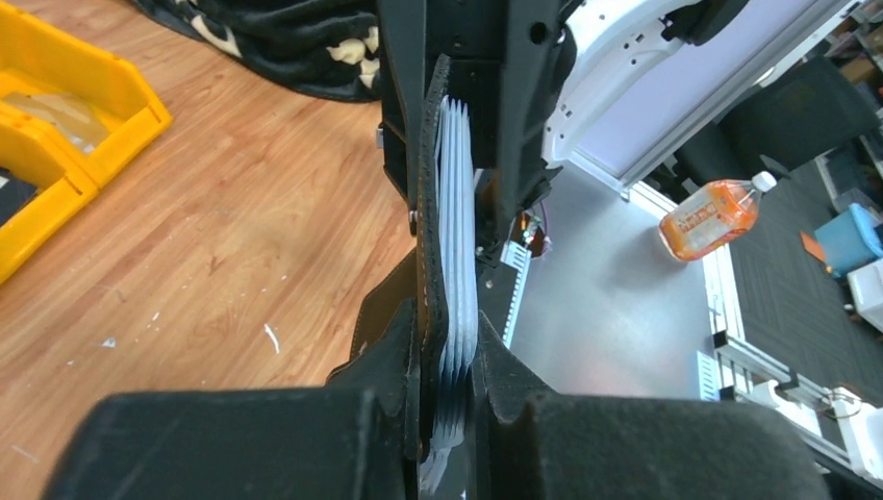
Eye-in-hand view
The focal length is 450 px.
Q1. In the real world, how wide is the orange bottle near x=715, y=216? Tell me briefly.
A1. Measured across, the orange bottle near x=715, y=216 comes to 10.5 cm.

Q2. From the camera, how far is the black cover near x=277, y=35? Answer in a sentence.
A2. From the lens, the black cover near x=277, y=35 is about 59.8 cm away.

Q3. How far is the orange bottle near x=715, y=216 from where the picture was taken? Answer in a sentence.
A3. By my estimate, the orange bottle near x=715, y=216 is 77.9 cm from the camera.

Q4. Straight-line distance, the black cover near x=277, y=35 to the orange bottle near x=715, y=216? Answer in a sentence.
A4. The black cover near x=277, y=35 and the orange bottle near x=715, y=216 are 75.4 cm apart.

